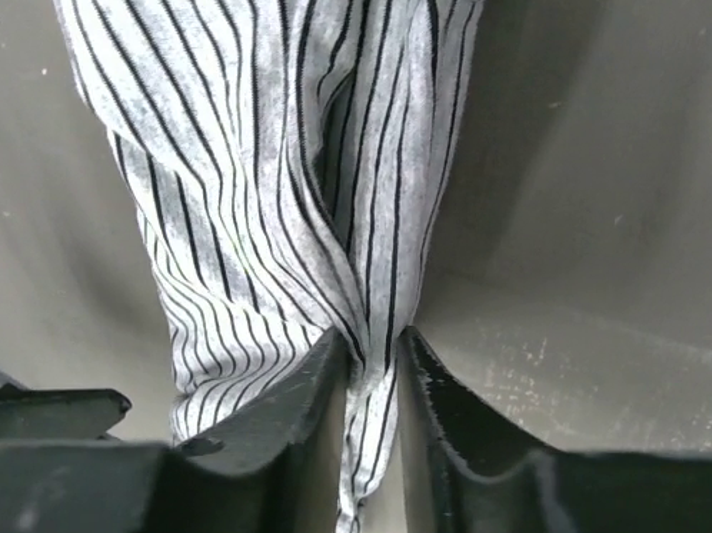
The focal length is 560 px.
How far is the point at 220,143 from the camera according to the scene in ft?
0.42

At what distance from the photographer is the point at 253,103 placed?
0.371 ft

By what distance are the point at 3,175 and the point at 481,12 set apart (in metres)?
0.21

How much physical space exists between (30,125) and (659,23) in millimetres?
202

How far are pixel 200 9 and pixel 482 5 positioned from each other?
2.06 inches

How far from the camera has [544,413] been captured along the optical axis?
0.15m

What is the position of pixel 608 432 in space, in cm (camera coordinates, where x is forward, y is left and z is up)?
(14.0, -6.5, -4.2)

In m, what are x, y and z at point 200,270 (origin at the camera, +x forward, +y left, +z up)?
(0.159, 0.043, -0.001)

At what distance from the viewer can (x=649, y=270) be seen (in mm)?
112

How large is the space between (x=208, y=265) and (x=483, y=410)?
94 millimetres

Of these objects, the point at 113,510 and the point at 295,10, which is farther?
the point at 295,10

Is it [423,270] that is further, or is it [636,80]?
[423,270]

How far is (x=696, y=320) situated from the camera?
11.2cm

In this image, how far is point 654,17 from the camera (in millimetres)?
89

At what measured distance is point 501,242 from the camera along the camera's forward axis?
0.13 meters

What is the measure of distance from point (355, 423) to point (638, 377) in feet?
0.28

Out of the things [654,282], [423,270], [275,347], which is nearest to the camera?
[654,282]

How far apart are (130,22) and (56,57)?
0.268 feet

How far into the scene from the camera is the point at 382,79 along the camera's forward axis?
10.6 centimetres

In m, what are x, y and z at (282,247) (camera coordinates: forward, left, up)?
(0.132, 0.017, 0.004)

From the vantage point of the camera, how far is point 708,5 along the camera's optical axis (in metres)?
0.09

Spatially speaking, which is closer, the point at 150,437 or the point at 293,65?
the point at 293,65

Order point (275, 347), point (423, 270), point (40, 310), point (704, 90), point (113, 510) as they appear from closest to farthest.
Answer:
point (113, 510) → point (704, 90) → point (423, 270) → point (275, 347) → point (40, 310)
